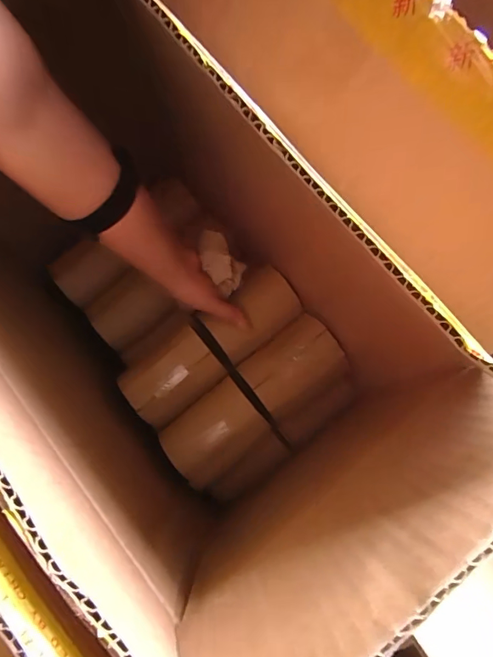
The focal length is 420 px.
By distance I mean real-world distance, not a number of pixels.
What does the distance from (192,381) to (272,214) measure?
215mm

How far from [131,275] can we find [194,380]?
203 mm

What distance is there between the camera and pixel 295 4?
0.294 meters

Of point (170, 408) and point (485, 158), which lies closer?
point (485, 158)

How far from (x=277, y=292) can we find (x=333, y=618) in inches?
14.43

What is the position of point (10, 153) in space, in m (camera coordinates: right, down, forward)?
(-0.149, -0.110, 0.265)

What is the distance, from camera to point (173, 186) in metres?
0.592

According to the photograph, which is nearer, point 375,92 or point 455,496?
point 455,496

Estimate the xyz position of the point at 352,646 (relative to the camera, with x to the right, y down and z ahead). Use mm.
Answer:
(38, 114, 147)

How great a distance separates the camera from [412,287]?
0.180 m

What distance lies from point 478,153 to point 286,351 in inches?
10.66

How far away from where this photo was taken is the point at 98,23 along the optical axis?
15.56 inches

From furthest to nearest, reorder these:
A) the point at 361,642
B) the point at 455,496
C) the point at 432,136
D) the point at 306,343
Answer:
1. the point at 306,343
2. the point at 432,136
3. the point at 455,496
4. the point at 361,642

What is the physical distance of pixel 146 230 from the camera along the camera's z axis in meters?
0.366

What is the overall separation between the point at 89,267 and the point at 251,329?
258 millimetres

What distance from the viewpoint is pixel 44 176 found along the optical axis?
286mm

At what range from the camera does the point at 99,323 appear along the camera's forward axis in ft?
1.868

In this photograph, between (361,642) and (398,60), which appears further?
(398,60)

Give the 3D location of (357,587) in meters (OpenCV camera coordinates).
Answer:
(0.047, 0.109, 0.174)

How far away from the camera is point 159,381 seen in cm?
47.1

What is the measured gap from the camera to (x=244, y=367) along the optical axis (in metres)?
0.484

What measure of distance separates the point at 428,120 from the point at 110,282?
44.6cm

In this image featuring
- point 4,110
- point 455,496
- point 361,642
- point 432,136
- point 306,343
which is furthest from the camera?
point 306,343
